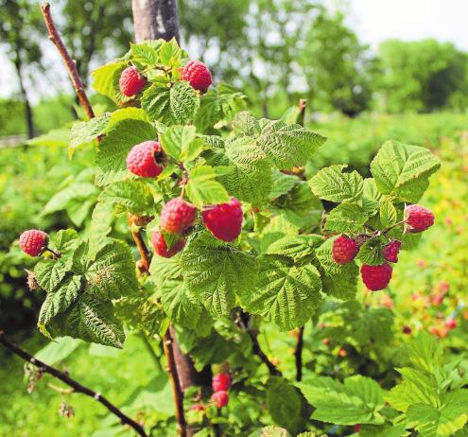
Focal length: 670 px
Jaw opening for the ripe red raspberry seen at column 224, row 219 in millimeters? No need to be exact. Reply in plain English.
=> Around 21 millimetres across.
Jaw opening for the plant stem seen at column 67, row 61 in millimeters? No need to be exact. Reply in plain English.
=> Around 7 millimetres across.
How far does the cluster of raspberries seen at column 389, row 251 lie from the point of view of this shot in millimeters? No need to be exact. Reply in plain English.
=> Somewhere near 410 millimetres.
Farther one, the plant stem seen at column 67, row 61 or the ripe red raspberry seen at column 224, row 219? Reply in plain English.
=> The plant stem is further.
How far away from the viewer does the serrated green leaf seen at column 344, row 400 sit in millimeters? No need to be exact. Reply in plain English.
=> 519 millimetres from the camera.
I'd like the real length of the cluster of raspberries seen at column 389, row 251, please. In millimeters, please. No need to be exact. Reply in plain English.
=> It measures roughly 64 millimetres.
